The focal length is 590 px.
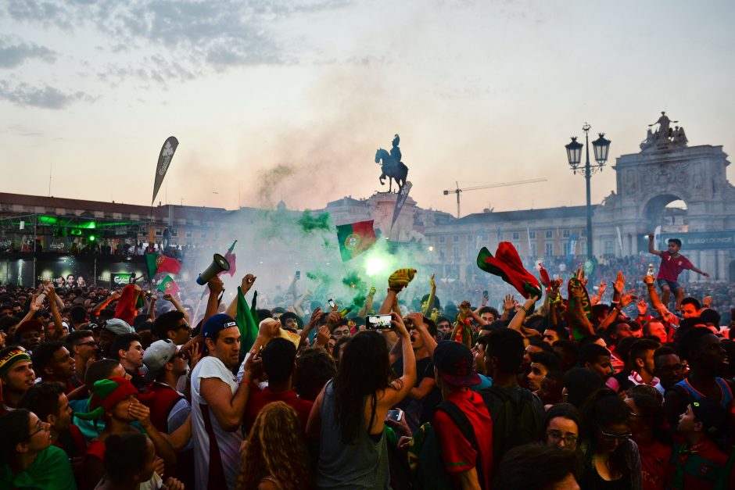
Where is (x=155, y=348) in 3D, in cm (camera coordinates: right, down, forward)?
(-176, 85, 490)

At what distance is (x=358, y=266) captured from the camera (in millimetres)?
22734

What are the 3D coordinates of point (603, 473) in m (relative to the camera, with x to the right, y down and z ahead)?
(1.45, 1.41, 3.65)

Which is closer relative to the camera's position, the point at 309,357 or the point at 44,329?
the point at 309,357

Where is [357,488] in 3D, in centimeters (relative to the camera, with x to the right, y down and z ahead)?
(-6, 144, 351)

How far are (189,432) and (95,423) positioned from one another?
2.21ft

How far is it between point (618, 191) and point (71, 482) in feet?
267

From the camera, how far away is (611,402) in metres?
3.78

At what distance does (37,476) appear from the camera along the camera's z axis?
362cm

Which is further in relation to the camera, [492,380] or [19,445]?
[492,380]

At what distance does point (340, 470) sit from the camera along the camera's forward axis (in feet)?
11.6

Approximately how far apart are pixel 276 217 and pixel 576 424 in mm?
26740

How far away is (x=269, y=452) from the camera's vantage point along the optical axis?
3307 mm

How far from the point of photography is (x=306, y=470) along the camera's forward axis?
3.43 meters

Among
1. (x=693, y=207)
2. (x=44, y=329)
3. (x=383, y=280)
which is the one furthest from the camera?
(x=693, y=207)

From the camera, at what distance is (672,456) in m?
4.21

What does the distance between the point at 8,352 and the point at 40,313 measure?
27.2 ft

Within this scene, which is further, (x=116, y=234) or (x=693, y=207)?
(x=693, y=207)

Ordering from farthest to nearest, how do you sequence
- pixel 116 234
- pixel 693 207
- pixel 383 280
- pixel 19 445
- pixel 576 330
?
pixel 693 207 > pixel 116 234 > pixel 383 280 > pixel 576 330 > pixel 19 445

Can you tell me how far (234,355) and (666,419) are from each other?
328 centimetres

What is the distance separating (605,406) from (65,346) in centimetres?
467

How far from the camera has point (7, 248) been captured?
137ft

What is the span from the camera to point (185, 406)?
4.41 metres
